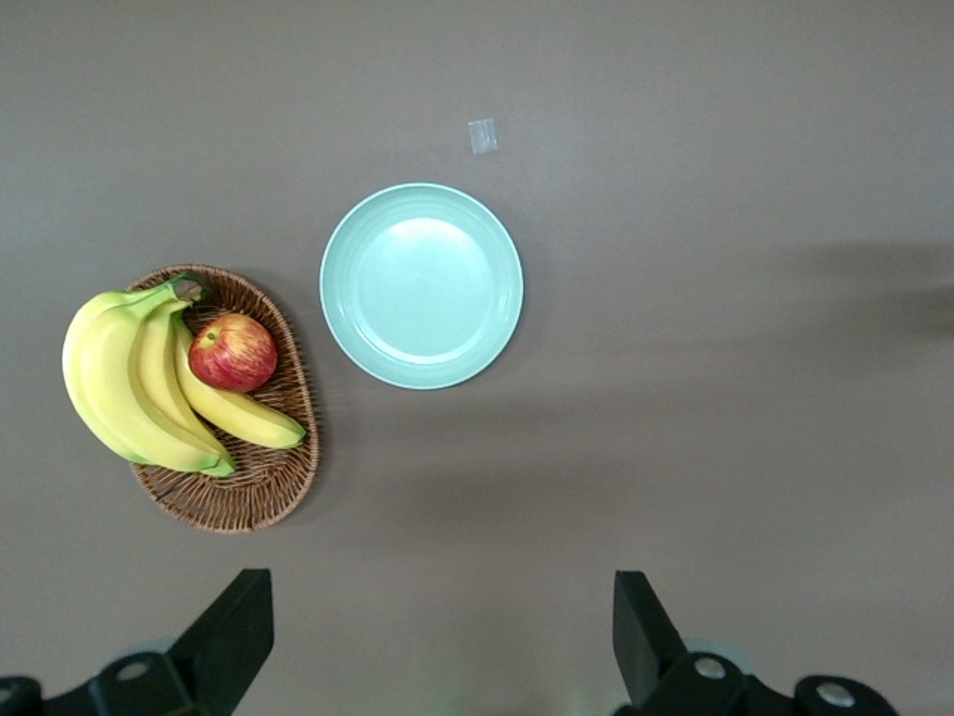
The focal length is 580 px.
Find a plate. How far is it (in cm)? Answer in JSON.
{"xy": [422, 276], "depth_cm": 57.6}
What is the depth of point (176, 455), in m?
0.537
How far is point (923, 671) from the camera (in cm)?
62.3
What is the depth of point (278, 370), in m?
0.589
